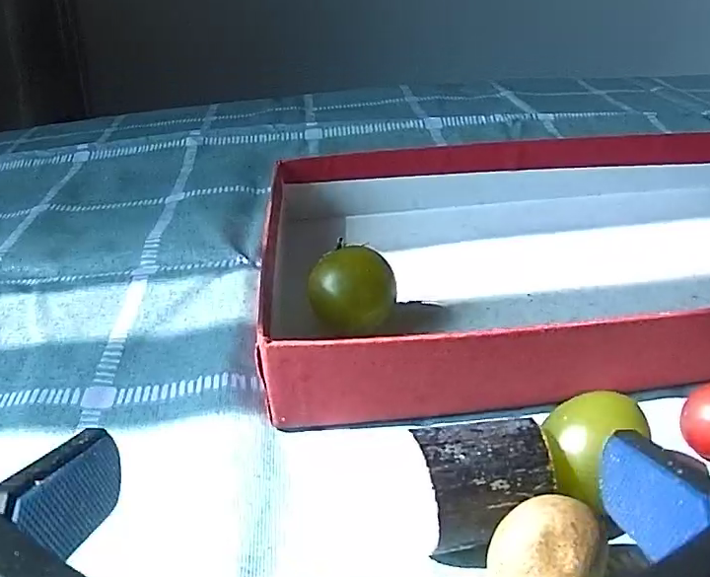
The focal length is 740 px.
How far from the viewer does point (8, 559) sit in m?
0.08

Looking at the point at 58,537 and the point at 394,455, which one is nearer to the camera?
the point at 58,537

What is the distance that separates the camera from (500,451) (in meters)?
0.18

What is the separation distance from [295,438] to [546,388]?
0.279 feet

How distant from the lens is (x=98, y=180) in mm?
492

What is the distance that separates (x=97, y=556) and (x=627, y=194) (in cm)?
34.1

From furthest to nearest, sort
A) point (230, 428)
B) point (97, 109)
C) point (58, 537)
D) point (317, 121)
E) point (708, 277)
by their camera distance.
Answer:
point (97, 109) > point (317, 121) > point (708, 277) > point (230, 428) > point (58, 537)

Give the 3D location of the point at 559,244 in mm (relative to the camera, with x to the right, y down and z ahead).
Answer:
(101, -22, 354)

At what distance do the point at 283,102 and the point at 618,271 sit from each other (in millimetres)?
427

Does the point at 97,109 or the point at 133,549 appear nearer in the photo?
the point at 133,549

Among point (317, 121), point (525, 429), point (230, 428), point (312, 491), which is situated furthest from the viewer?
point (317, 121)

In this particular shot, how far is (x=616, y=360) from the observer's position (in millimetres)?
235

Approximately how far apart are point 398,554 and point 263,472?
2.14 inches

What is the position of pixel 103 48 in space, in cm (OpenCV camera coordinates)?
(-47.8, -44.9, 128.2)

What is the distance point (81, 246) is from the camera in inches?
15.31

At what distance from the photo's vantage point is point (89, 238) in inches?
15.60

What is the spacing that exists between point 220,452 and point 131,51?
47.67 inches

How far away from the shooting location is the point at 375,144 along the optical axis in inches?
20.42

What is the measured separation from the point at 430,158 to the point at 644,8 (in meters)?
0.91

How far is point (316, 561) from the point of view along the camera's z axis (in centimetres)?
19.1

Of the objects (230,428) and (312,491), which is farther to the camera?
(230,428)

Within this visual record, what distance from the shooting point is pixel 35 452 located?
234 mm

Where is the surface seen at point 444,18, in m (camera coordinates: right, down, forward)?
(0.149, -0.450, 1.164)
